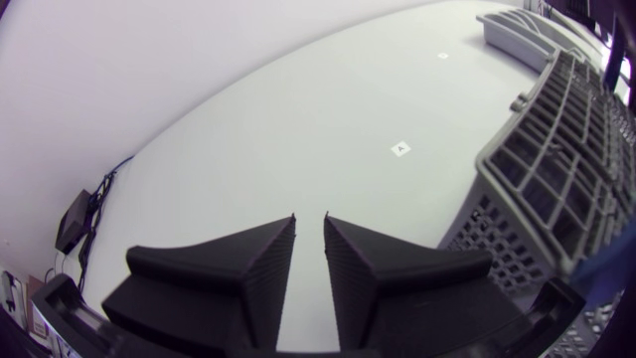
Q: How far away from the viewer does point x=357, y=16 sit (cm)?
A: 48.9
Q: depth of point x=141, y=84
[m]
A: 0.379
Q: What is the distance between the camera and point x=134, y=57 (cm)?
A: 33.4
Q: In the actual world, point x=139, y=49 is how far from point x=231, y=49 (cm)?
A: 21.2
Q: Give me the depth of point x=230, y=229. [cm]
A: 23.6
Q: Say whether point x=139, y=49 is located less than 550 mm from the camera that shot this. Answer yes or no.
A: Yes.
